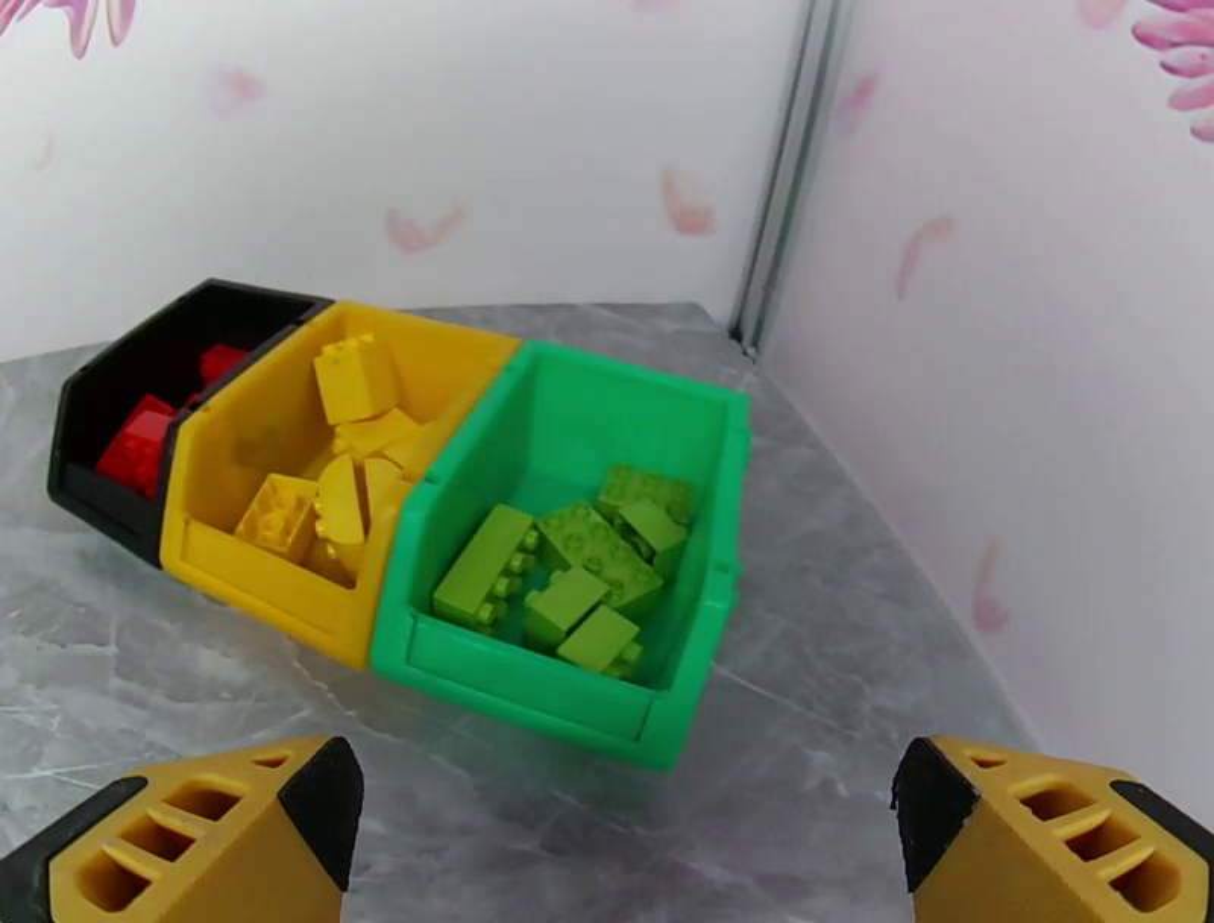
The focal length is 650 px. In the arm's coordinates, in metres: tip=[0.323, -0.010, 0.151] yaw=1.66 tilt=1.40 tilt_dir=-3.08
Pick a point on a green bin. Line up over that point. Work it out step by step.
Green bin: pixel (503, 668)
Going straight down, the gripper lands: below the picture
Error right in the picture ≈ -0.030 m
Error up in the picture ≈ 0.088 m
Picture right, in the arm's axes = (cos(yaw), sin(yaw)) = (cos(1.66), sin(1.66)) = (-0.089, 0.996)
Picture up, in the arm's axes = (-sin(yaw), cos(yaw)) = (-0.996, -0.089)
Move = error right × picture right + error up × picture up = -0.030 × (-0.089, 0.996) + 0.088 × (-0.996, -0.089) = (-0.085, -0.038) m
Target = tip + move = (0.323, -0.010) + (-0.085, -0.038) = (0.238, -0.048) m
Distance to move = √((-0.085)² + (-0.038)²) = 0.093 m
Lined up before moving (within 0.02 m)? 0.093 ≥ 0.02, so no
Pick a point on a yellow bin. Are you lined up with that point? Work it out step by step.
Yellow bin: pixel (289, 591)
Going straight down, the gripper lands: below the picture
Error right in the picture ≈ -0.122 m
Error up in the picture ≈ 0.108 m
Picture right, in the arm's axes = (cos(yaw), sin(yaw)) = (cos(1.66), sin(1.66)) = (-0.089, 0.996)
Picture up, in the arm's axes = (-sin(yaw), cos(yaw)) = (-0.996, -0.089)
Move = error right × picture right + error up × picture up = -0.122 × (-0.089, 0.996) + 0.108 × (-0.996, -0.089) = (-0.097, -0.131) m
Target = tip + move = (0.323, -0.010) + (-0.097, -0.131) = (0.226, -0.141) m
Distance to move = √((-0.097)² + (-0.131)²) = 0.163 m
Lined up (within 0.02 m)? 0.163 ≥ 0.02, so no
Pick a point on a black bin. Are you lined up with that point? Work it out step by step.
Black bin: pixel (90, 454)
Going straight down, the gripper lands: below the picture
Error right in the picture ≈ -0.300 m
Error up in the picture ≈ 0.175 m
Picture right, in the arm's axes = (cos(yaw), sin(yaw)) = (cos(1.66), sin(1.66)) = (-0.089, 0.996)
Picture up, in the arm's axes = (-sin(yaw), cos(yaw)) = (-0.996, -0.089)
Move = error right × picture right + error up × picture up = -0.300 × (-0.089, 0.996) + 0.175 × (-0.996, -0.089) = (-0.148, -0.314) m
Target = tip + move = (0.323, -0.010) + (-0.148, -0.314) = (0.175, -0.324) m
Distance to move = √((-0.148)² + (-0.314)²) = 0.347 m
Lined up (within 0.02 m)? 0.347 ≥ 0.02, so no
